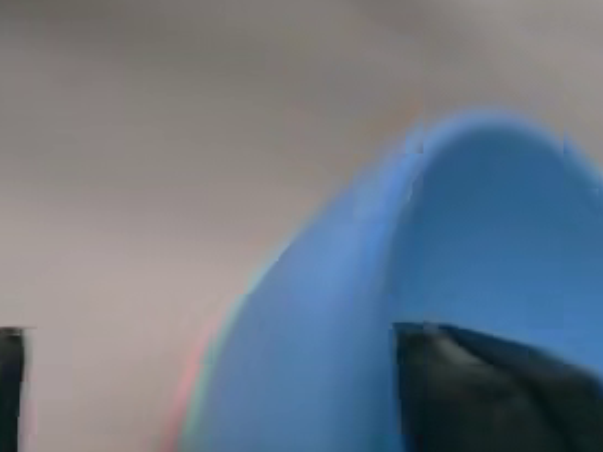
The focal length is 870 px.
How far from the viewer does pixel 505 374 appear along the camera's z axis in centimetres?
8.4

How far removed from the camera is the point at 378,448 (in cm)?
9.3

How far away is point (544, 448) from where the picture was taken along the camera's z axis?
7.4 centimetres

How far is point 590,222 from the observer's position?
0.17 metres
